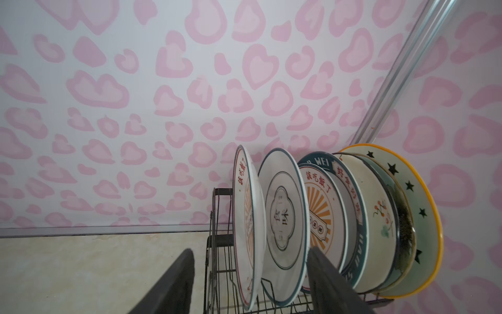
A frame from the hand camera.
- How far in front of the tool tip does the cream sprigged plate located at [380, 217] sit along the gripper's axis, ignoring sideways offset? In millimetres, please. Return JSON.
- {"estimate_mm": 108}
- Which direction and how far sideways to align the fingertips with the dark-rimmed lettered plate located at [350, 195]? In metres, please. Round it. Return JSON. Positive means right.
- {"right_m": 0.14}
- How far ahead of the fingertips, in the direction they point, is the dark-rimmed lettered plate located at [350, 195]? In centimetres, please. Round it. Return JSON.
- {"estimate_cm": 12}
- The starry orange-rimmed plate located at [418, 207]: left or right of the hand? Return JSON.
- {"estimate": "right"}
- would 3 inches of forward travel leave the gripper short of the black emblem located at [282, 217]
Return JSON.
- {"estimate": true}
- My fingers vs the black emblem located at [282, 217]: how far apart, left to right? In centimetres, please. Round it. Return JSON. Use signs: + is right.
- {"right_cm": 5}
